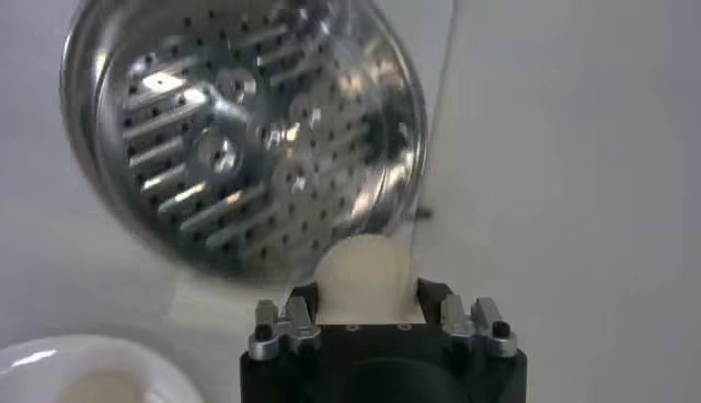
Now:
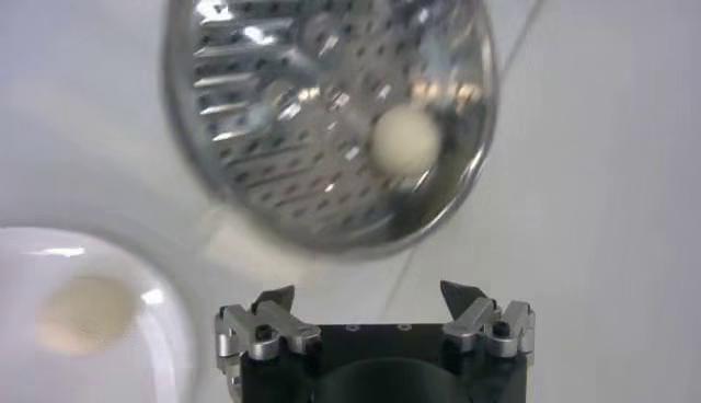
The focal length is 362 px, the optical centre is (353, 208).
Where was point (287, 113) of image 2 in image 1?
[225, 163]
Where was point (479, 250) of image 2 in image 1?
[476, 237]
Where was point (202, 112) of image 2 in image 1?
[141, 189]
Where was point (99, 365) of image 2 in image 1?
out of view
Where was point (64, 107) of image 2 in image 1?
[30, 219]
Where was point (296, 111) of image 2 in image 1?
[233, 158]
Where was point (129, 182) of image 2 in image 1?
[109, 270]
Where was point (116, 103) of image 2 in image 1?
[78, 201]
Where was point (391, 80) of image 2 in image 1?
[320, 102]
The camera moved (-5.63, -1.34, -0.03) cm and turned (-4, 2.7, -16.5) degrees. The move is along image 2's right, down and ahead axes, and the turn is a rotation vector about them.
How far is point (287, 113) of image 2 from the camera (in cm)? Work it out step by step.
In image 1: (225, 163)
Lens distortion: small
With the camera's turn undone = (225, 163) rotated by (4, -2.7, 16.5) degrees = (226, 98)
Shift in x = 226 − 287 = -61 px
Pixels from centre = 226 − 353 = -127 px
Depth = (focal length × move right − pixels from centre × move ahead) / shift = (362 × (-5.63) − (-127) × (-0.03)) / (-61) = (-2038.06 − 3.81) / (-61) = -2041.87 / (-61) = 33.5 cm
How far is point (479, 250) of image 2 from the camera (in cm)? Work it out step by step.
In image 1: (476, 237)
Lens distortion: small
With the camera's turn undone = (476, 237) rotated by (4, -2.7, 16.5) degrees = (447, 242)
Shift in x = 447 − 479 = -32 px
Pixels from centre = 447 − 353 = 94 px
Depth = (focal length × move right − pixels from centre × move ahead) / shift = (362 × (-5.63) − 94 × (-0.03)) / (-32) = (-2038.06 − (-2.82)) / (-32) = -2035.24 / (-32) = 63.6 cm
